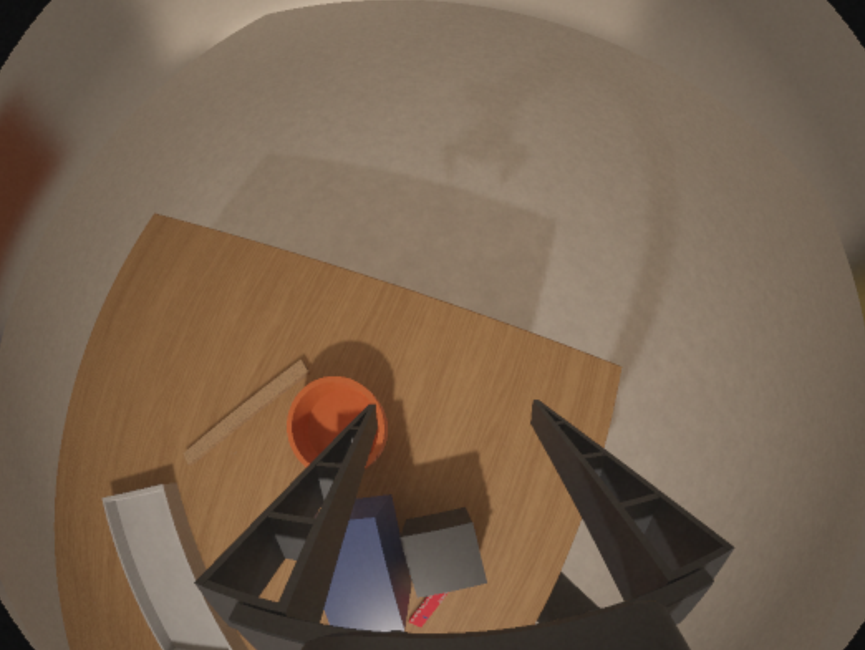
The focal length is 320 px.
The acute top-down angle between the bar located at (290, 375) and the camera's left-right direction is 37 deg.
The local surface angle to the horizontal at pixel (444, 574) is 0 deg.
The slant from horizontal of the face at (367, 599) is 0 deg.
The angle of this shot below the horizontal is 70 deg.
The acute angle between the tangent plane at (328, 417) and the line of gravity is 90 deg.
